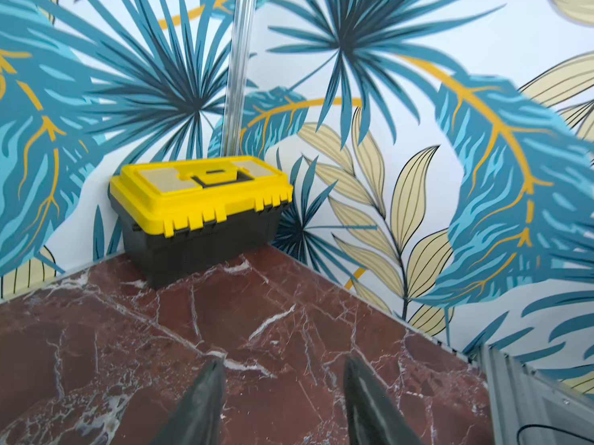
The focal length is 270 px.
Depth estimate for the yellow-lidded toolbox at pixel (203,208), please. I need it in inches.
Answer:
About 18.4in.
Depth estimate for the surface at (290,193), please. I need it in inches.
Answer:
About 25.7in.
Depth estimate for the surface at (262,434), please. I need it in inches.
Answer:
About 13.9in.
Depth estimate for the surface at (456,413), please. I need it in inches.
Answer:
About 17.9in.
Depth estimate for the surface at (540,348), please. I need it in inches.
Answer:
About 22.1in.
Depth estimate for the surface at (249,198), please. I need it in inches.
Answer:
About 21.7in.
